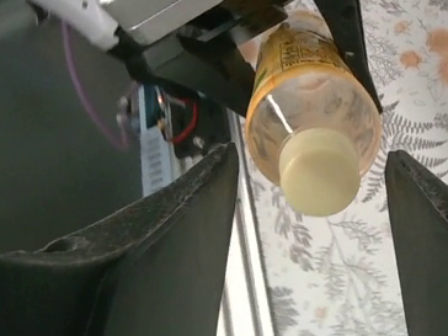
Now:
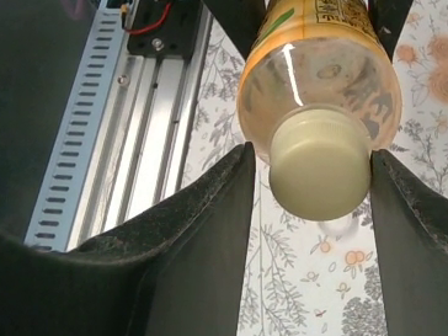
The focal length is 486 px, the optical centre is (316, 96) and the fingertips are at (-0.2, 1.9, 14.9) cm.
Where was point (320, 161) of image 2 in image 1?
[312, 168]
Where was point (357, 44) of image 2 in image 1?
[317, 74]
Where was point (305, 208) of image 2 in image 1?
[314, 207]
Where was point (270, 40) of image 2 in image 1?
[254, 98]
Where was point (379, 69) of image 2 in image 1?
[340, 84]
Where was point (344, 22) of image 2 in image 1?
[303, 62]
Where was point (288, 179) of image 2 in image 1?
[294, 190]
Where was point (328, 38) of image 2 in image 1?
[291, 78]
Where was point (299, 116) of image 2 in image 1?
[289, 142]
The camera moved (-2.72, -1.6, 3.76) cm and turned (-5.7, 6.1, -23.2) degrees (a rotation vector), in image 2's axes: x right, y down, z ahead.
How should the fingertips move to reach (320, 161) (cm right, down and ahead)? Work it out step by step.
Match in image 1: (312, 168)
Lens distortion: small
Corrected for the turn = (312, 168) rotated by (5.7, -6.1, 23.2) degrees = (243, 103)
Shift in x = 243 - 320 = -77 px
Pixels from centre = 243 - 316 = -73 px
Depth = (focal length * move right - pixels from centre * move ahead) / shift = (486 * (-2.72) - (-73) * 3.76) / (-77) = (-1321.92 - (-274.48)) / (-77) = -1047.44 / (-77) = 13.6 cm
Right of the camera = (x - centre x) * depth / focal length = (320 - 316) * 13.6 / 486 = 0.1 cm
Down from the camera = (y - centre y) * depth / focal length = (161 - 96) * 13.6 / 486 = 1.8 cm
Offset = (right, down, depth) - fingertips = (0.1, 1.8, 13.6) - (-0.2, 1.9, 14.9) = (0.3, -0.1, -1.3) cm
Between the fingers? maybe
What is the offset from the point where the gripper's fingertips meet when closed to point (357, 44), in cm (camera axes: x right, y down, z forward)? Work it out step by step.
Match in image 1: (317, 74)
Lens distortion: small
Corrected for the turn = (317, 74) rotated by (5.7, -6.1, 23.2) degrees = (285, 18)
Shift in x = 285 - 357 = -72 px
Pixels from centre = 285 - 316 = -31 px
Depth = (focal length * move right - pixels from centre * move ahead) / shift = (486 * (-2.72) - (-31) * 3.76) / (-72) = (-1321.92 - (-116.56)) / (-72) = -1205.36 / (-72) = 16.7 cm
Right of the camera = (x - centre x) * depth / focal length = (357 - 316) * 16.7 / 486 = 1.4 cm
Down from the camera = (y - centre y) * depth / focal length = (44 - 96) * 16.7 / 486 = -1.8 cm
Offset = (right, down, depth) - fingertips = (1.4, -1.8, 16.7) - (-0.2, 1.9, 14.9) = (1.6, -3.7, 1.8) cm
Between the fingers? no
